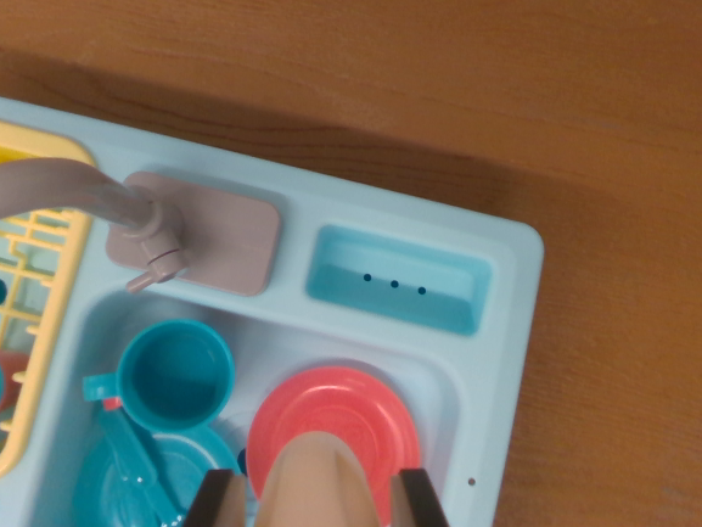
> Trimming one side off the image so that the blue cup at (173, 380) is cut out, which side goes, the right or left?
left
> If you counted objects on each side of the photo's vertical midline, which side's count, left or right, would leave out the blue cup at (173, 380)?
right
